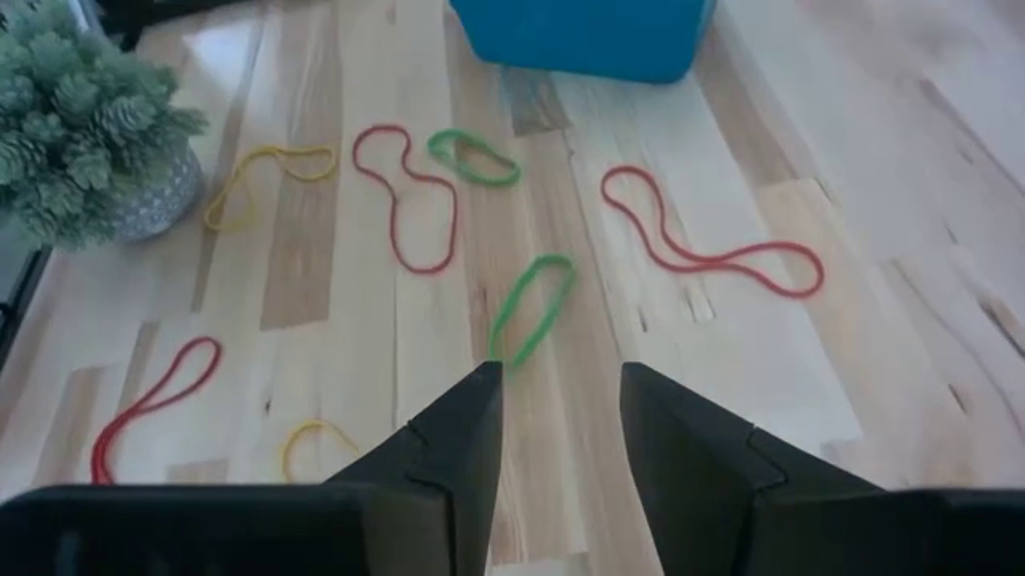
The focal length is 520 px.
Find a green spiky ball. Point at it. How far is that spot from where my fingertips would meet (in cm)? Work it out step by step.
Where the fingertips would meet: at (566, 380), depth ≈ 10.9 cm
Green spiky ball: at (80, 136), depth ≈ 28.8 cm
Forward = object depth - fingertip depth = 28.8 - 10.9 = 17.9 cm
Right of the fingertips ≈ -25.4 cm
Down from the fingertips ≈ -10.5 cm
Distance = √(forward² + right² + down²) = √(17.9² + (-25.4)² + (-10.5)²) = 32.8 cm
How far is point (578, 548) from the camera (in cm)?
23.0
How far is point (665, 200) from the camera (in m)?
0.316
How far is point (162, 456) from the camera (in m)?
0.289
